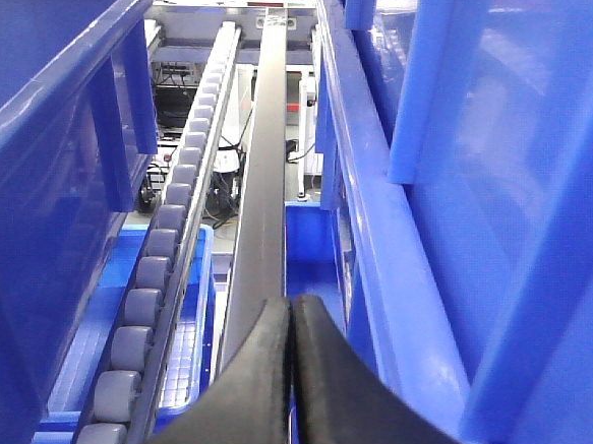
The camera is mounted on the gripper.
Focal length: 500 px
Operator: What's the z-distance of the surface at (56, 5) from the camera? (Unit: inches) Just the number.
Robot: 17.6
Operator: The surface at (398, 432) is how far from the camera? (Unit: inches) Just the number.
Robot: 2.6
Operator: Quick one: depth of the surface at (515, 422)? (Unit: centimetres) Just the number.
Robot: 9.6
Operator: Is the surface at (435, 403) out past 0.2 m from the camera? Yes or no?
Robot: No.
